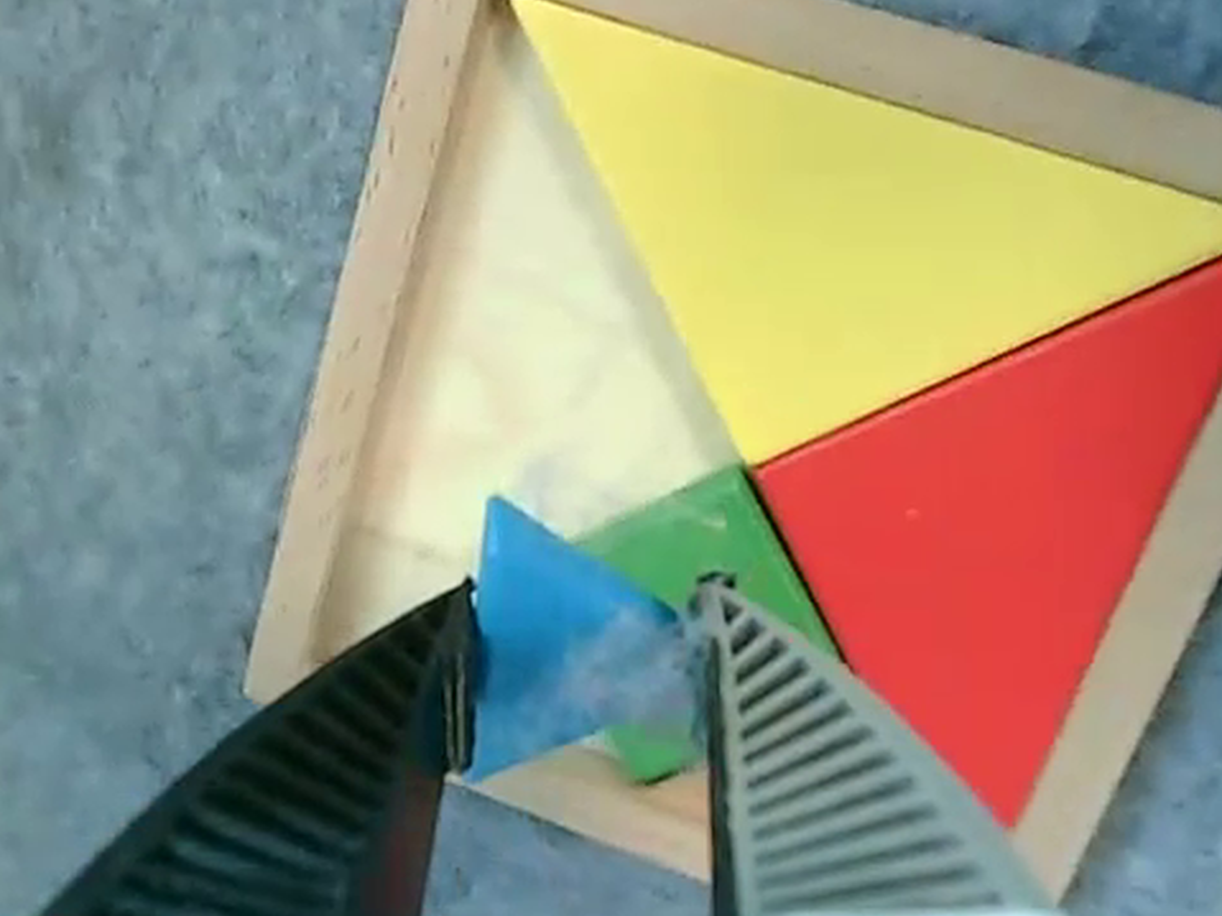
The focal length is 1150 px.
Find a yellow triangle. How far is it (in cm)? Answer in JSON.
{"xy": [845, 246], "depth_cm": 14.3}
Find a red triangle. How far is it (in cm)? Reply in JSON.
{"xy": [963, 526], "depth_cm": 14.8}
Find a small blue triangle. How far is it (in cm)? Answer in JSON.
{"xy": [572, 634], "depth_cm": 12.2}
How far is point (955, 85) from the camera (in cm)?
13.8
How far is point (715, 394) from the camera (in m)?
0.151
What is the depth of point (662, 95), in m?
0.144
